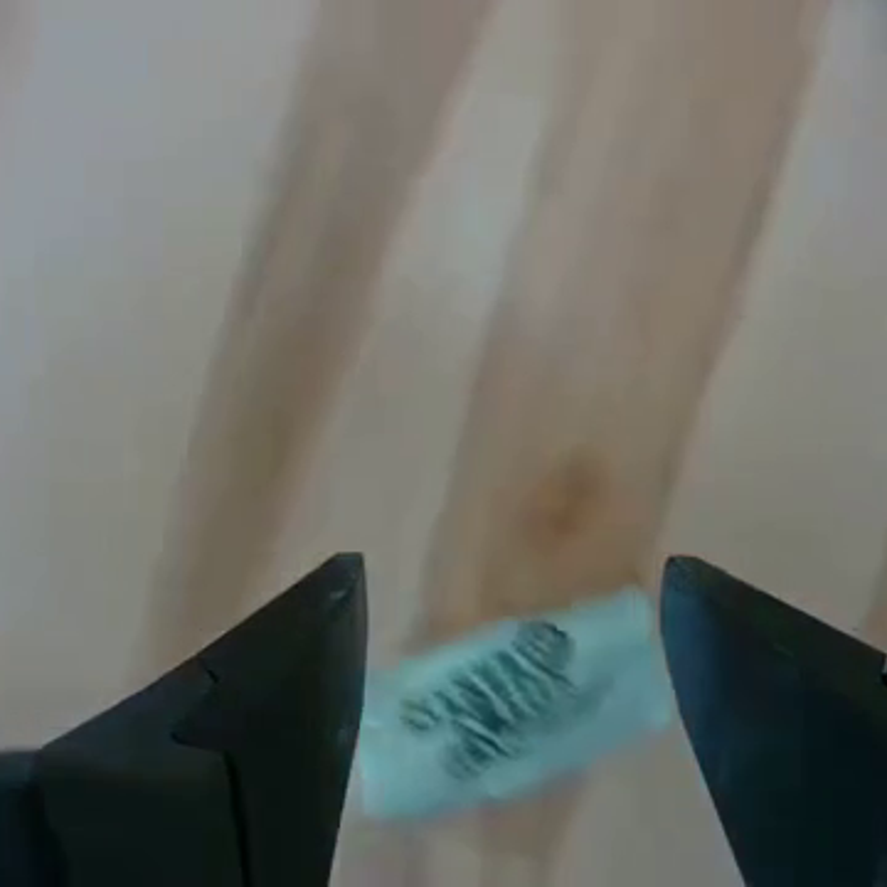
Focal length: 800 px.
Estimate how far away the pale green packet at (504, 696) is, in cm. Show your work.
Actual span ~ 3.2 cm
Edges: (487, 628), (528, 788)
Apparent span = sqrt((528 - 487)**2 + (788 - 628)**2) = 165 px
Distance = focal length * actual span / apparent span = 800 * 3.2 / 165 = 15.5 cm
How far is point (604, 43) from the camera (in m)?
0.137
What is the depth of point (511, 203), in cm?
13.9
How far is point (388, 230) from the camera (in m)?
0.137
